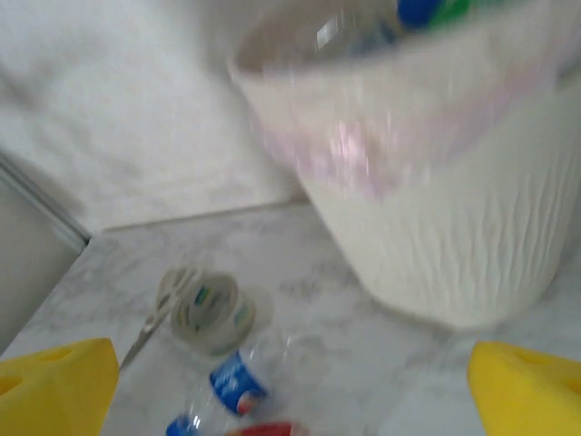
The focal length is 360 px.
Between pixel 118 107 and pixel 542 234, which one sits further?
pixel 118 107

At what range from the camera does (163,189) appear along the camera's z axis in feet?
2.25

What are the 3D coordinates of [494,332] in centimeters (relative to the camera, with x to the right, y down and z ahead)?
(19.9, 10.9, 34.5)

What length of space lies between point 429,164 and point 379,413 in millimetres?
253

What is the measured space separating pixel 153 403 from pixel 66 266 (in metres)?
0.57

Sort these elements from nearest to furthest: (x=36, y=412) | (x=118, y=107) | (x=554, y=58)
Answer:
(x=36, y=412) < (x=554, y=58) < (x=118, y=107)

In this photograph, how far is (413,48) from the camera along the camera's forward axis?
0.521ft

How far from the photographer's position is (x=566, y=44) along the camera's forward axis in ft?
0.53

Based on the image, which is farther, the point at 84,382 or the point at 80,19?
the point at 80,19

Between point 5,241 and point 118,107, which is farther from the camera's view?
point 5,241

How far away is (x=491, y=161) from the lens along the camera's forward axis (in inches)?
7.95

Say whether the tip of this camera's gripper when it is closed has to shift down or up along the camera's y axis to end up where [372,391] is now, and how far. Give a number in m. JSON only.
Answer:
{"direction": "down", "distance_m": 0.133}

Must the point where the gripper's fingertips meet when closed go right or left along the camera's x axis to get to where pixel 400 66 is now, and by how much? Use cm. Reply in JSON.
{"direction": "right", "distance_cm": 5.0}

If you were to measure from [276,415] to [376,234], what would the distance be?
23.3cm

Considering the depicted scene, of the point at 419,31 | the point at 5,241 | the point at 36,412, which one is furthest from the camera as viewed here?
the point at 5,241

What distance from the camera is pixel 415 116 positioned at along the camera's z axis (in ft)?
0.59

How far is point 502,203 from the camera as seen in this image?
0.23 meters

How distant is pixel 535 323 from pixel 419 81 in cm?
29.1

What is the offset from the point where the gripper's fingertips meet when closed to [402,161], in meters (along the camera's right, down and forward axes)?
(0.063, -0.070, 0.110)

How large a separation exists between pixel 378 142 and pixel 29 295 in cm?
87.6

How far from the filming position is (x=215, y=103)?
0.51 metres

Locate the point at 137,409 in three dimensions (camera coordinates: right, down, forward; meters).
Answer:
(-0.195, 0.240, 0.451)

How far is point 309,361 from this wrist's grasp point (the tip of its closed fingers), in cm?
33.4

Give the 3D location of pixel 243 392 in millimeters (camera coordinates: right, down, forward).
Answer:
(-47, 173, 358)

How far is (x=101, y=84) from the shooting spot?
53.2 centimetres

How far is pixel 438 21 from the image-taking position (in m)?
0.21

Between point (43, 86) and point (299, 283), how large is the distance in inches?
20.03
